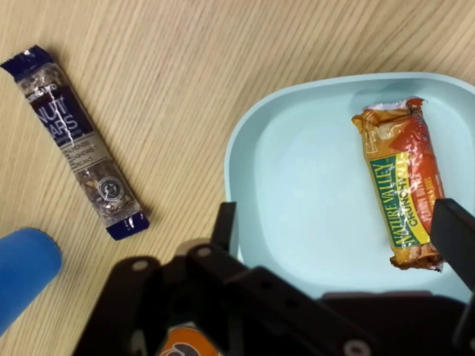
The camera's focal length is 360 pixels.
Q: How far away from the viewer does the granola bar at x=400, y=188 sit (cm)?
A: ~23.6 cm.
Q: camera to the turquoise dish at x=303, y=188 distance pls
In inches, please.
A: ~11.2 in.
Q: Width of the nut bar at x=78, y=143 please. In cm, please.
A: ~3.2 cm.
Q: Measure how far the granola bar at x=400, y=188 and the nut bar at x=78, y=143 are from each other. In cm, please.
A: ~24.4 cm.
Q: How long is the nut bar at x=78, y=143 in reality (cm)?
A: ~16.8 cm.
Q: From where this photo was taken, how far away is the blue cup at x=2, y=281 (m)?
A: ~0.293 m.
